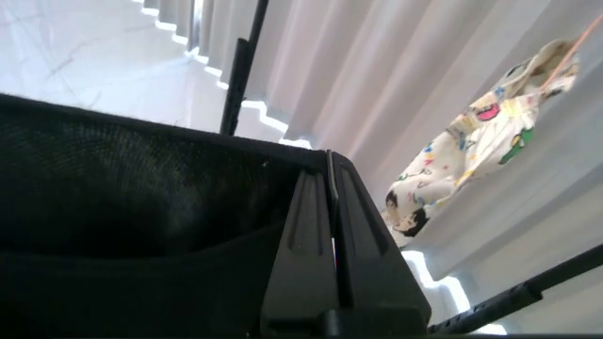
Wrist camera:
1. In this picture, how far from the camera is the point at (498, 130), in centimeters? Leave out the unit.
39.9
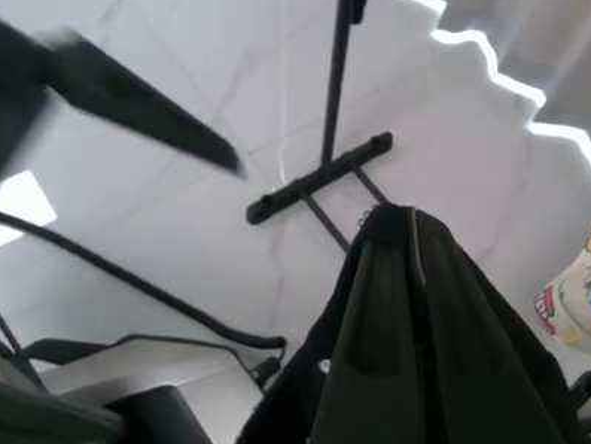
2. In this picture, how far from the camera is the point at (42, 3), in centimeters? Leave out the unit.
139.3
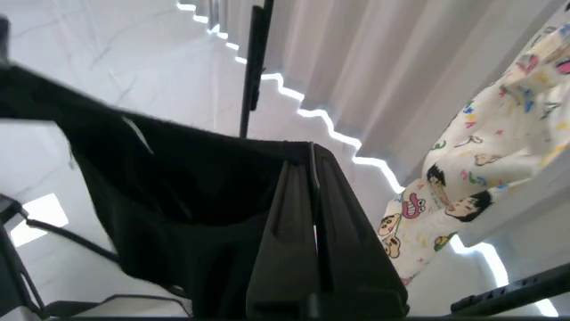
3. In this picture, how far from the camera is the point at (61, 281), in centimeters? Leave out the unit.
89.3
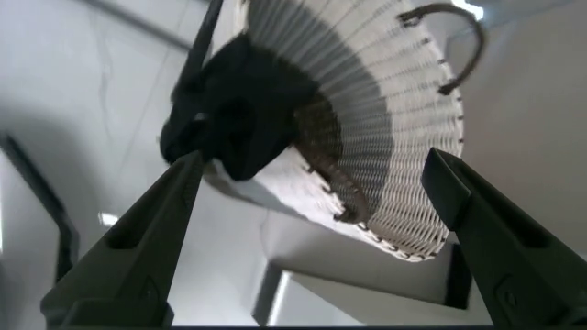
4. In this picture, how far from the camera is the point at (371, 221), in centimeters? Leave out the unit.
58.1
